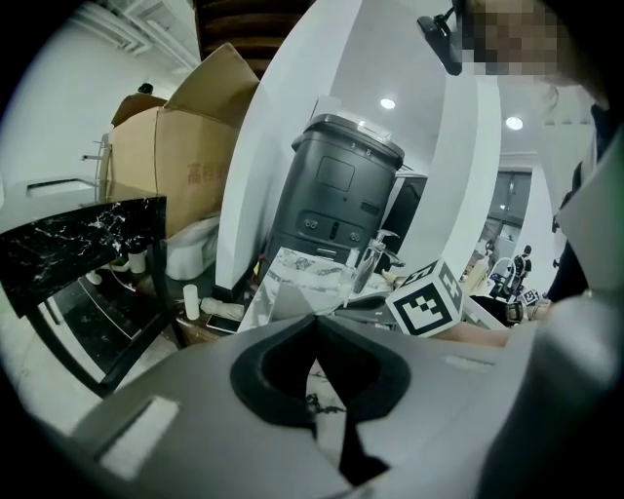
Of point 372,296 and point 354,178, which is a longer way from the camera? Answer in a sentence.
Checking point 372,296 against point 354,178, the farther from the camera turns out to be point 354,178.
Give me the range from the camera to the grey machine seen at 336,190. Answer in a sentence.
The range from the camera to the grey machine seen at 336,190 is 62.0 cm.
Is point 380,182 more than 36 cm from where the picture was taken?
yes
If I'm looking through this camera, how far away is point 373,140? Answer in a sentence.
In this image, the depth of point 373,140 is roughly 51.7 cm.
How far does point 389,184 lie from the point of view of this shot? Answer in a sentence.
In camera coordinates, point 389,184 has a depth of 66.2 cm.
